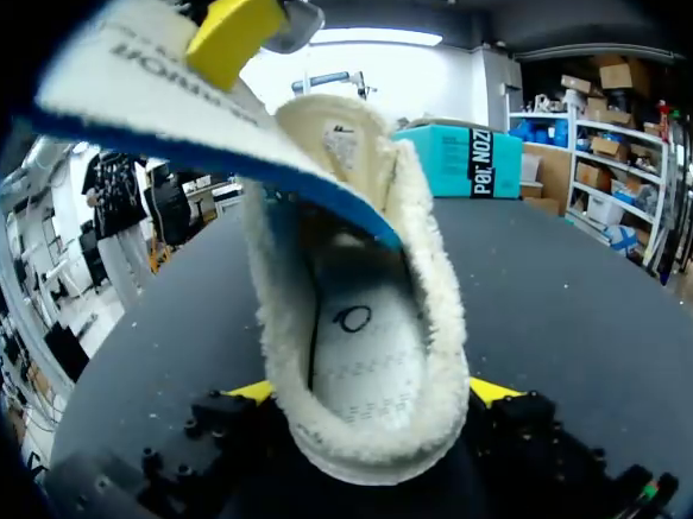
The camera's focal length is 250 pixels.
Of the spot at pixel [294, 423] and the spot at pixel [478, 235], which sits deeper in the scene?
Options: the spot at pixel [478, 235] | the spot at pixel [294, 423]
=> the spot at pixel [478, 235]
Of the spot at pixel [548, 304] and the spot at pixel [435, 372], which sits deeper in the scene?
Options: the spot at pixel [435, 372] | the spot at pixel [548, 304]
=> the spot at pixel [548, 304]
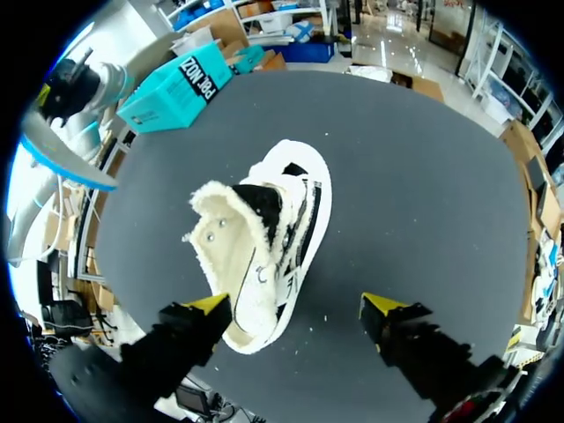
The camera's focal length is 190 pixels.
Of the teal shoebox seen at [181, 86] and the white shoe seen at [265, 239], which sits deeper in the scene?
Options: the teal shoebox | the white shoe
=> the teal shoebox
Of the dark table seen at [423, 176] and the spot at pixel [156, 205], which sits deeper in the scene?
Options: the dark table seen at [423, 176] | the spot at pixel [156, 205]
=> the spot at pixel [156, 205]
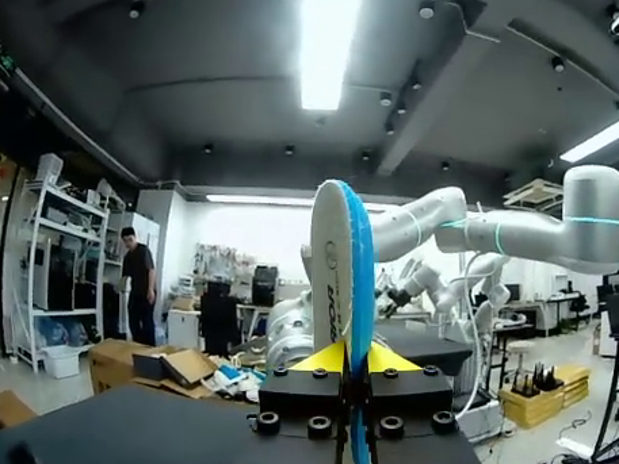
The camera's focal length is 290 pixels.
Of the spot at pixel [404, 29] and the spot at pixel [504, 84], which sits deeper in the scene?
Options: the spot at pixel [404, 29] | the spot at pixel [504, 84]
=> the spot at pixel [504, 84]
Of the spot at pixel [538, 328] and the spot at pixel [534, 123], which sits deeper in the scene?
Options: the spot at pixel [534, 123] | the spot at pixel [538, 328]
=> the spot at pixel [538, 328]
